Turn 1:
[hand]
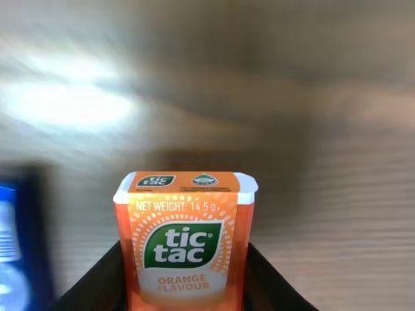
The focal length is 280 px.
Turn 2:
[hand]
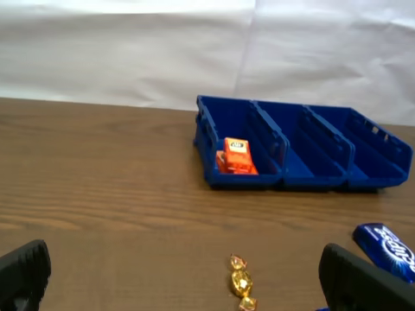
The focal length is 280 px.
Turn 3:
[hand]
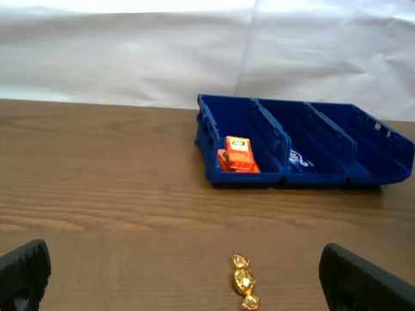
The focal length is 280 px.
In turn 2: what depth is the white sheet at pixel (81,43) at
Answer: 20.2 inches
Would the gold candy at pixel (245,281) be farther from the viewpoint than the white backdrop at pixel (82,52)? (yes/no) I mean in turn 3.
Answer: no
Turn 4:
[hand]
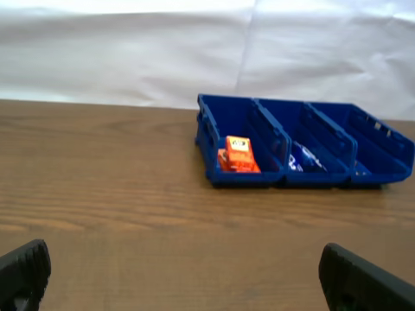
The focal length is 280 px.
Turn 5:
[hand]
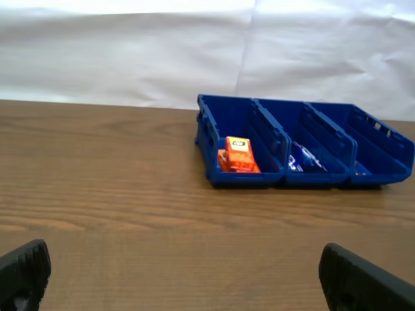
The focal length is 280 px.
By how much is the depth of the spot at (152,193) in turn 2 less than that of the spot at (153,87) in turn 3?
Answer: 8.4 inches
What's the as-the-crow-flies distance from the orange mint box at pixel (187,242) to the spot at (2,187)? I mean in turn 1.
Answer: 3.1 inches
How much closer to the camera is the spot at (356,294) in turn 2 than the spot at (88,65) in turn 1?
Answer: 1.0 inches
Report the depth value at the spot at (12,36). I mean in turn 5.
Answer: 19.0 inches
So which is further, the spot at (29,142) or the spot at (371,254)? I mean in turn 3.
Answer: the spot at (29,142)
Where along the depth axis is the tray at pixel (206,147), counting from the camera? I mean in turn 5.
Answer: 16.8 inches
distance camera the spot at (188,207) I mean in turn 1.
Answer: 2.9 inches
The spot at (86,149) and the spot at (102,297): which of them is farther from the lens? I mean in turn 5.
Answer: the spot at (86,149)
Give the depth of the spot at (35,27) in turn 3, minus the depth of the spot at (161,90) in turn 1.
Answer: 14.7 inches
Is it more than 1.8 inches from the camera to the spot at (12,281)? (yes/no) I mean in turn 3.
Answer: yes
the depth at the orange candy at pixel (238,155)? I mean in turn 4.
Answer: 15.8 inches
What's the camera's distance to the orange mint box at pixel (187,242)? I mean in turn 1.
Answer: 3.0 inches
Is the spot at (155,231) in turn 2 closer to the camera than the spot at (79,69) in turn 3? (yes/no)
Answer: yes
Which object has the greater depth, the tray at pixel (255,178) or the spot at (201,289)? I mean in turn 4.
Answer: the tray at pixel (255,178)
